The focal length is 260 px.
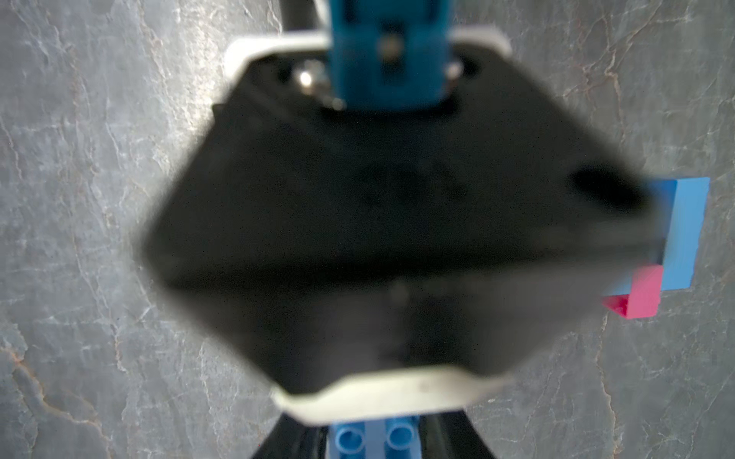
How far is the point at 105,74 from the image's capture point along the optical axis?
142 millimetres

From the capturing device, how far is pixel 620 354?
189 millimetres

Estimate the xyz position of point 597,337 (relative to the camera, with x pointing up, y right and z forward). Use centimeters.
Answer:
(-7.7, 16.4, 18.5)

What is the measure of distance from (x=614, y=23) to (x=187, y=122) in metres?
0.25

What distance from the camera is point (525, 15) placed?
14.3 centimetres

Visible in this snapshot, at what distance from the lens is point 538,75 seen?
0.15 m

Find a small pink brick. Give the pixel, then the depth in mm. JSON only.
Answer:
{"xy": [646, 292], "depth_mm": 144}

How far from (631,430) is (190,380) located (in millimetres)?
338

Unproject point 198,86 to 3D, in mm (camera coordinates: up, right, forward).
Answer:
(71, -97, 145)

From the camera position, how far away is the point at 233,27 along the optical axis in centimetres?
13.9

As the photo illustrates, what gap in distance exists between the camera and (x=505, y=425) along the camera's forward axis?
19.9 centimetres

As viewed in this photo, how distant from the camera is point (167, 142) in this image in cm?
15.0

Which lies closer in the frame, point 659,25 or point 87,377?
point 659,25

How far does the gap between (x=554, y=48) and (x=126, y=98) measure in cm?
24.4

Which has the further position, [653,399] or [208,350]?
[653,399]

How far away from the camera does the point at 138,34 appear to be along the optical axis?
0.456 ft

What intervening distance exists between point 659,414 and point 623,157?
19.6 cm

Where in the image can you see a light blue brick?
(686,234)

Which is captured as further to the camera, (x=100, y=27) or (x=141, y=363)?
(x=141, y=363)
